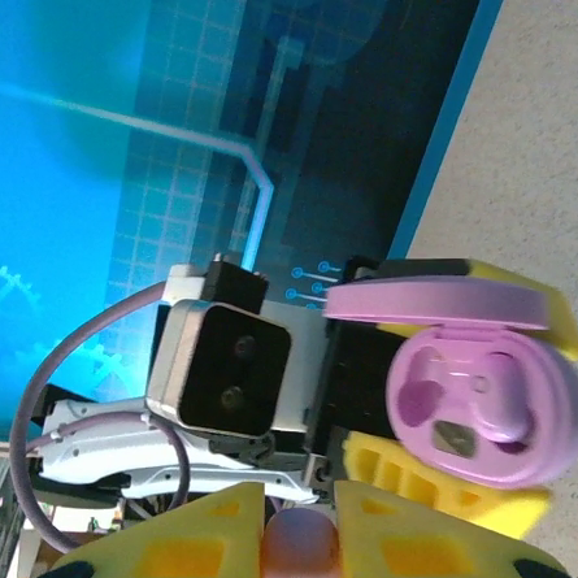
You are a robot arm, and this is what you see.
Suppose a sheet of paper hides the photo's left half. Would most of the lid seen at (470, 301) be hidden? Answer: no
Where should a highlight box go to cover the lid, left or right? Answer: right
